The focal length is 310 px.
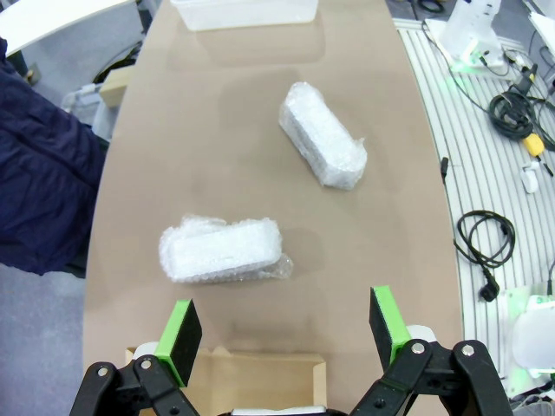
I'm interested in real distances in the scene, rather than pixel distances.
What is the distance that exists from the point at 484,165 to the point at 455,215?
168mm

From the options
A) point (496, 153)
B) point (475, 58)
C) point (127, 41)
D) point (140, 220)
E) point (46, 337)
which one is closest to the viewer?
point (140, 220)

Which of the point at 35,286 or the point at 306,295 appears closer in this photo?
the point at 306,295

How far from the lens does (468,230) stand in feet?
1.914

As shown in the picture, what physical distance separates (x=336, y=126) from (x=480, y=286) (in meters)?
0.444

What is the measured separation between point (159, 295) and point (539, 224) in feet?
2.712

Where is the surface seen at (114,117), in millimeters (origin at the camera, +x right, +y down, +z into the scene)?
(-959, -552, 1591)

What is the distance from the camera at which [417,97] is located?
21.28 inches

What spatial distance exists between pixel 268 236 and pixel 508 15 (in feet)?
9.934

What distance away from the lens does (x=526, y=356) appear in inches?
17.57

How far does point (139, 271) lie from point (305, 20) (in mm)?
608

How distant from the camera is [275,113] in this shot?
53.7 cm

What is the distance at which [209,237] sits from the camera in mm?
383

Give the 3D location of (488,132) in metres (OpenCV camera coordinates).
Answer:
(0.533, -0.207, 0.666)

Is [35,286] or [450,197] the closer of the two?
[450,197]

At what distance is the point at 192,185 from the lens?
0.499m

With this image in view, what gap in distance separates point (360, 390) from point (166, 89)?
0.631m

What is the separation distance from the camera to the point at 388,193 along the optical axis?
0.478 metres

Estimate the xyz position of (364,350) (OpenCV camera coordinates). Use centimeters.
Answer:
(11.8, 19.3, 40.4)

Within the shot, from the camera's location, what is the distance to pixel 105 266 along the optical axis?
459mm

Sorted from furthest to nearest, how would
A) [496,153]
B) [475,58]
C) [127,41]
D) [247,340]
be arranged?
[127,41]
[475,58]
[496,153]
[247,340]

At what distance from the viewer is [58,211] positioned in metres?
0.522

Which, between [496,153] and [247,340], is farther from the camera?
[496,153]
